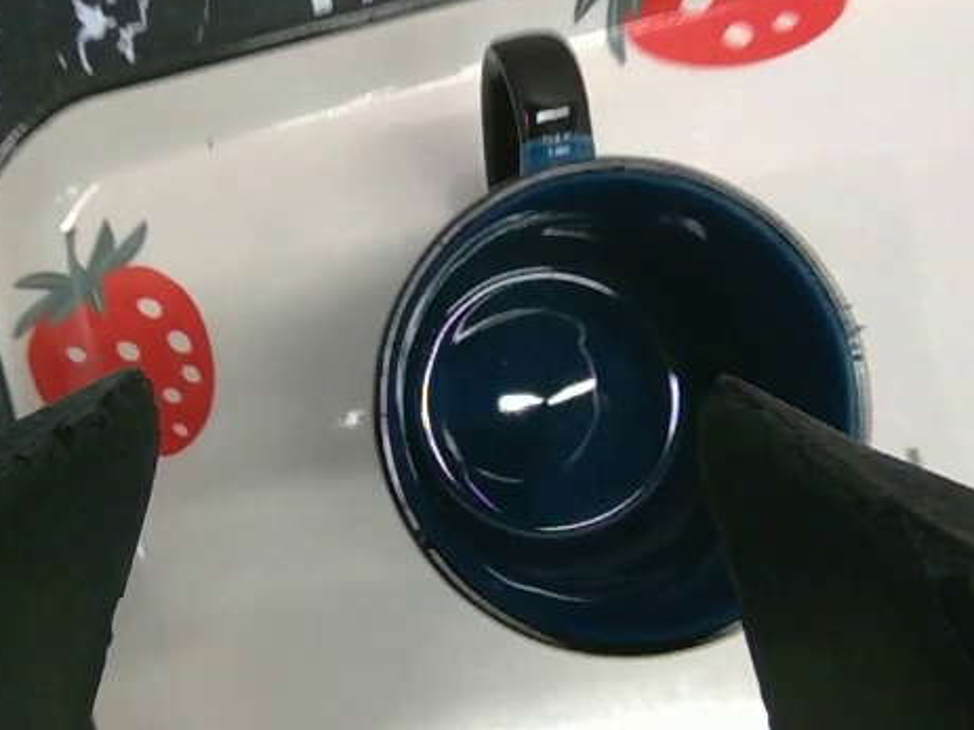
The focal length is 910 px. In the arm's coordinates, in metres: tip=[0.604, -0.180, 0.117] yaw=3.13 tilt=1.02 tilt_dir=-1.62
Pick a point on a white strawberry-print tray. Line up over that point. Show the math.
White strawberry-print tray: pixel (924, 57)
Going straight down, the gripper lands at: (412, 401)
Gap right in the image ~ 0.148 m
Gap up in the image ~ 0.099 m
Image right, in the arm's axes = (cos(yaw), sin(yaw)) = (cos(3.13), sin(3.13)) = (-1.000, 0.012)
Image up, in the arm's axes = (-sin(yaw), cos(yaw)) = (-0.012, -1.000)
Move = gap right * image right + gap up * image up = 0.148 * (-1.000, 0.012) + 0.099 * (-0.012, -1.000) = (-0.149, -0.097) m
Goal = tip + move = (0.604, -0.180) + (-0.149, -0.097) = (0.455, -0.277) m
Distance to move = sqrt((-0.149)**2 + (-0.097)**2) = 0.178 m
Lined up before moving (within 0.02 m)? 0.178 >= 0.02, so no
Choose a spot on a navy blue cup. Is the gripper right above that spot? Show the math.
Navy blue cup: pixel (615, 287)
Going straight down, the gripper lands at: (412, 401)
Gap right in the image ~ 0.044 m
Gap up in the image ~ 0.025 m
Image right, in the arm's axes = (cos(yaw), sin(yaw)) = (cos(3.13), sin(3.13)) = (-1.000, 0.012)
Image up, in the arm's axes = (-sin(yaw), cos(yaw)) = (-0.012, -1.000)
Move = gap right * image right + gap up * image up = 0.044 * (-1.000, 0.012) + 0.025 * (-0.012, -1.000) = (-0.044, -0.024) m
Goal = tip + move = (0.604, -0.180) + (-0.044, -0.024) = (0.560, -0.204) m
Distance to move = sqrt((-0.044)**2 + (-0.024)**2) = 0.050 m
Lined up (within 0.02 m)? 0.050 >= 0.02, so no
